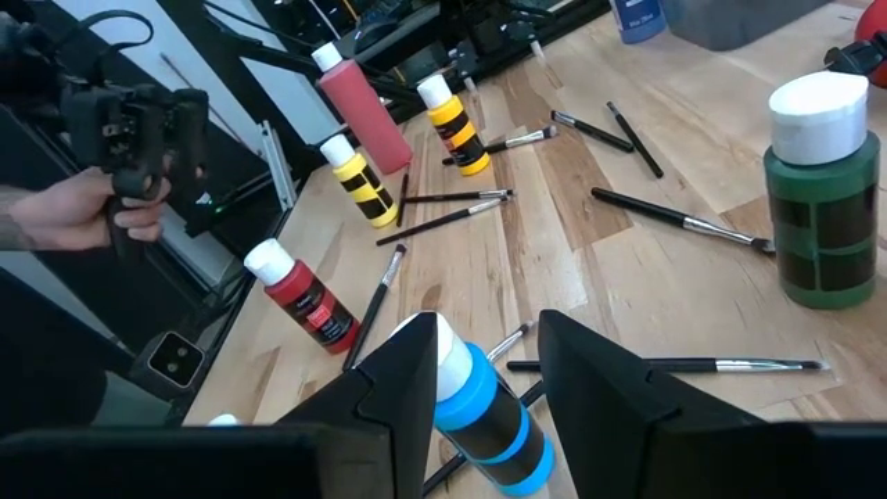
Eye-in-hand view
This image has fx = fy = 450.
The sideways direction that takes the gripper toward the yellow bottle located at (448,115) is left.
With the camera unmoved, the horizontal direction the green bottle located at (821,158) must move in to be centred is left.
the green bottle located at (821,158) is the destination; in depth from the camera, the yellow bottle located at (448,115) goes closer
